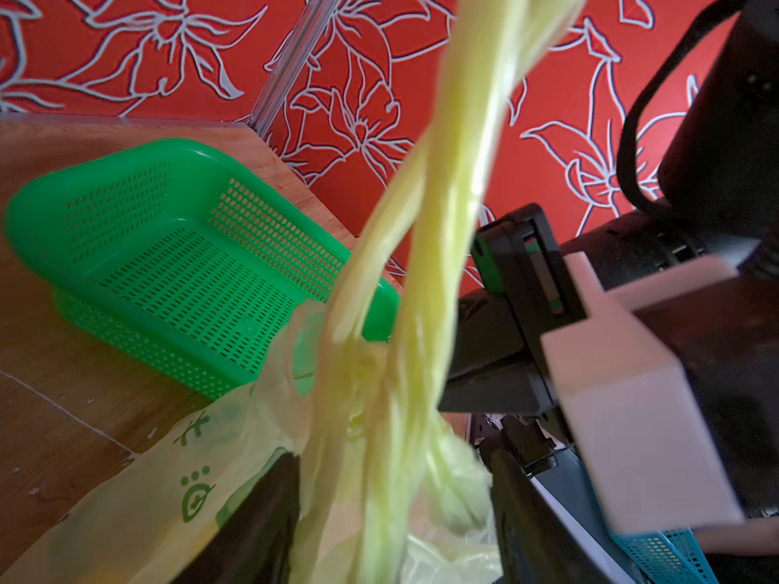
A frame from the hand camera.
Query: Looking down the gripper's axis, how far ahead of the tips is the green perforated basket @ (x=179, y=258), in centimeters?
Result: 30.5 centimeters
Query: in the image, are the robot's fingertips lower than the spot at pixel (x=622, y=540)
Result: No
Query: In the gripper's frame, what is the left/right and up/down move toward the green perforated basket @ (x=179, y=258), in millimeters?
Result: Left by 265 millimeters; down by 67 millimeters
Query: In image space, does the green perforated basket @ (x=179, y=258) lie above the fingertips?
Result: Yes
